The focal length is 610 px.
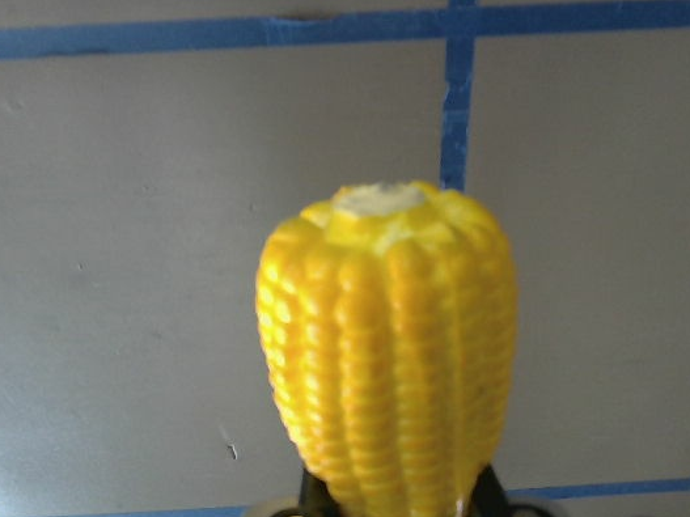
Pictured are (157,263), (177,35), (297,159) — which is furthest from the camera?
(157,263)

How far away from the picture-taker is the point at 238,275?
0.826ft

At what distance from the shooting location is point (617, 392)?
29.2 cm

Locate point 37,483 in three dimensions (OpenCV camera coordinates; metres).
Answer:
(-0.156, 0.114, 0.307)

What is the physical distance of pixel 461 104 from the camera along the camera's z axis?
0.719ft

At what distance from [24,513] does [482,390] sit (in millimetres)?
297

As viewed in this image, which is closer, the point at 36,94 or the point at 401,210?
the point at 401,210

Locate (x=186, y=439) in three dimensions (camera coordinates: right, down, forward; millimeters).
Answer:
(-77, 88, 296)

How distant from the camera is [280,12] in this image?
202 millimetres

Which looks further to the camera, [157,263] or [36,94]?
[157,263]

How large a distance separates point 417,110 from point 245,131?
63mm

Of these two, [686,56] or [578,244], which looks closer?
[686,56]

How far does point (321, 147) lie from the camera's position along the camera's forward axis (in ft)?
0.740

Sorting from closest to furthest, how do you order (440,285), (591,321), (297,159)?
(440,285) → (297,159) → (591,321)

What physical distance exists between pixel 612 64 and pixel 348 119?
3.77 inches

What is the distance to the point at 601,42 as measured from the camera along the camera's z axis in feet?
0.690

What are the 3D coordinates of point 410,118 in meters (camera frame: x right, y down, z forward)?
(0.024, -0.051, 0.221)

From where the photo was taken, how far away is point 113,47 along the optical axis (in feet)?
0.673

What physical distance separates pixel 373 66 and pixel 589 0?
0.076 meters

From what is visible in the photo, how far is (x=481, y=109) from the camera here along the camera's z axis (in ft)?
0.724

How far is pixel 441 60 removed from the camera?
0.694 feet

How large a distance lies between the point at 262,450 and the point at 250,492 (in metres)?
0.031

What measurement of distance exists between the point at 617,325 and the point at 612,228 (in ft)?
0.166
